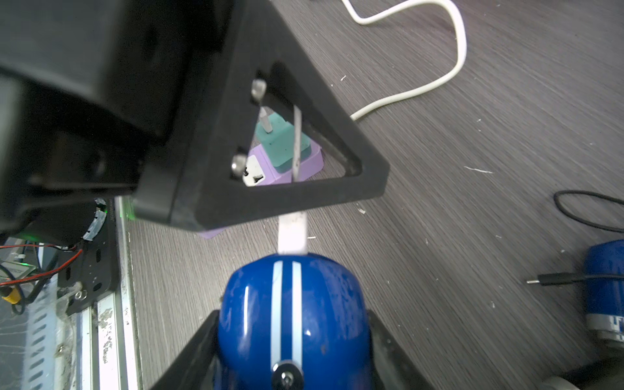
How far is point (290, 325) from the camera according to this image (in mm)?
67

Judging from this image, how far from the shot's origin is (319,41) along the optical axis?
327mm

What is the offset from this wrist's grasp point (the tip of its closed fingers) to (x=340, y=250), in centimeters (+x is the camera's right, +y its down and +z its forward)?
(3.7, -0.2, 11.4)

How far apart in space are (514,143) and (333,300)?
25.5 centimetres

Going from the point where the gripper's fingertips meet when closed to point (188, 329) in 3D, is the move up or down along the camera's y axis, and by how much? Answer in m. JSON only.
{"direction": "down", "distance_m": 0.071}

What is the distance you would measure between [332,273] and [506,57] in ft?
1.090

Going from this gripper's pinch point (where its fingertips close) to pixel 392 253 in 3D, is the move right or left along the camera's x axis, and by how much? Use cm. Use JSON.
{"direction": "right", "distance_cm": 8.2}

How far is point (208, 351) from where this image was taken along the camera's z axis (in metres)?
0.077

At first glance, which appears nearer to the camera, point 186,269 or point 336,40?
point 186,269

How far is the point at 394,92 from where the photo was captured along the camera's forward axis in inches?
10.41

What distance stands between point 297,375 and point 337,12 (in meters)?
0.427

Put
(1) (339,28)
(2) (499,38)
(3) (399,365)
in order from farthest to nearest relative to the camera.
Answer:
(1) (339,28), (2) (499,38), (3) (399,365)

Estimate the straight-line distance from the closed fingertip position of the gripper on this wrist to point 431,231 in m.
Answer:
0.158

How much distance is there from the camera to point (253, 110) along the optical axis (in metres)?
0.064

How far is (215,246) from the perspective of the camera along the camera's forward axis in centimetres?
24.0

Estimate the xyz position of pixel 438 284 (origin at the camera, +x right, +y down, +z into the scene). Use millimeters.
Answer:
(115, 68, 182)

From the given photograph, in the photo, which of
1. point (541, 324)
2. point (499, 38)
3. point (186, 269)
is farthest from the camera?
point (499, 38)

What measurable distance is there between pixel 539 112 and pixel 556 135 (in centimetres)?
2.7

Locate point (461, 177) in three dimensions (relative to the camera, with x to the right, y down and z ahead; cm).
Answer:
(15.5, -1.7, 21.1)

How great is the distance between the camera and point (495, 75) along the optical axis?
24.4 centimetres

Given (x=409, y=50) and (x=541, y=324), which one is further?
(x=409, y=50)

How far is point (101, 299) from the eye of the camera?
246mm

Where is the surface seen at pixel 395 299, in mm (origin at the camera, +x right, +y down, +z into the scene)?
(79, 82, 185)

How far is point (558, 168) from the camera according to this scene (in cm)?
19.6

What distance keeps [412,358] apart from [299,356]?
15.3 cm
